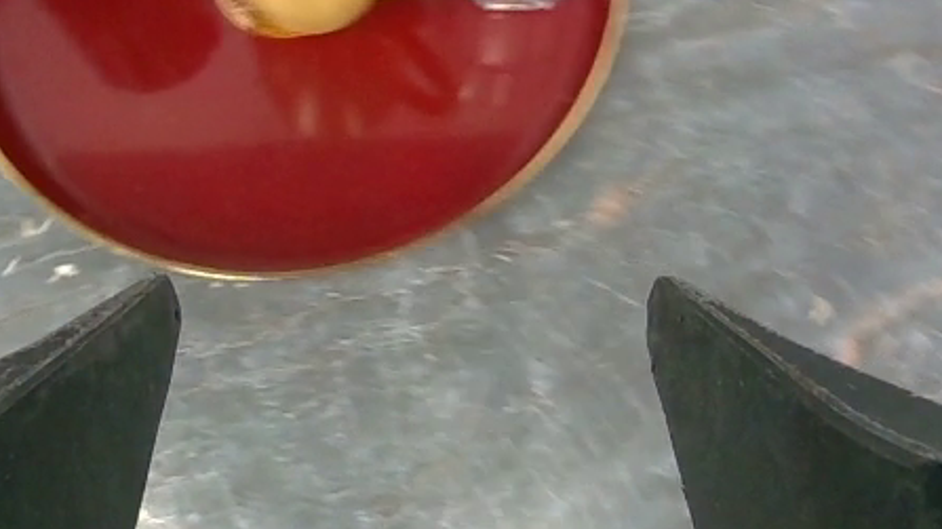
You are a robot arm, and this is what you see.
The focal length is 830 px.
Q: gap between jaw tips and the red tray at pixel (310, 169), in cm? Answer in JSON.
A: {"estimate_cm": 21.2}
